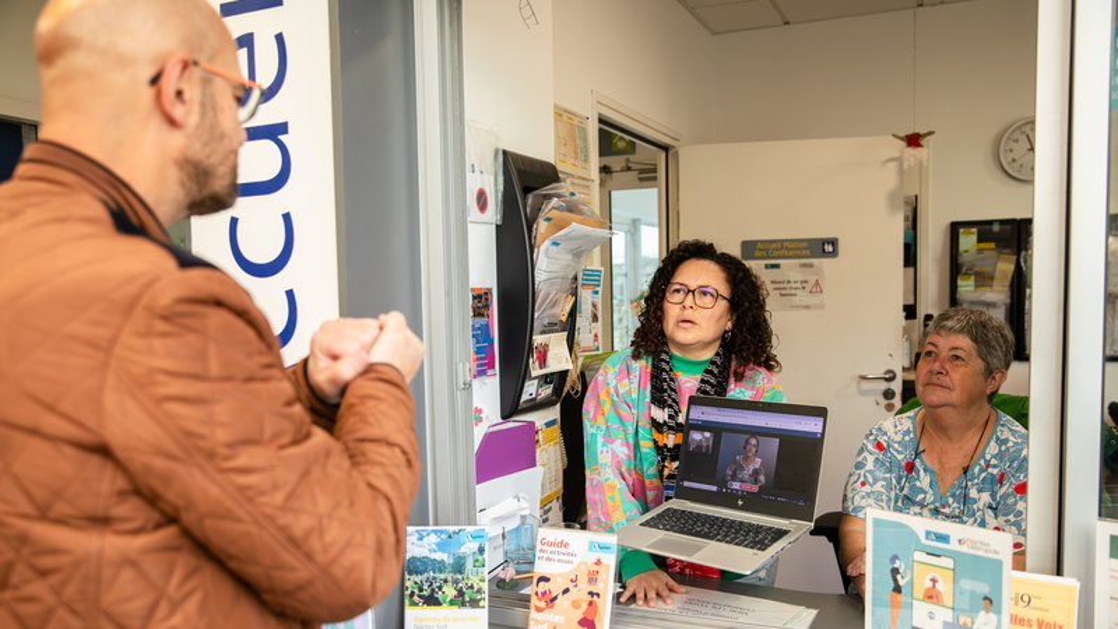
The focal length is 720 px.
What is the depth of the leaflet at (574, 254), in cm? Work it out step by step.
Opposite edges: (587, 226), (537, 283)
True span ~ 19.6 cm
Span in the image = sqrt((587 - 537)**2 + (283 - 226)**2) = 76 px
Depth = focal length * true span / span in the image = 720 * 19.6 / 76 = 185.7 cm
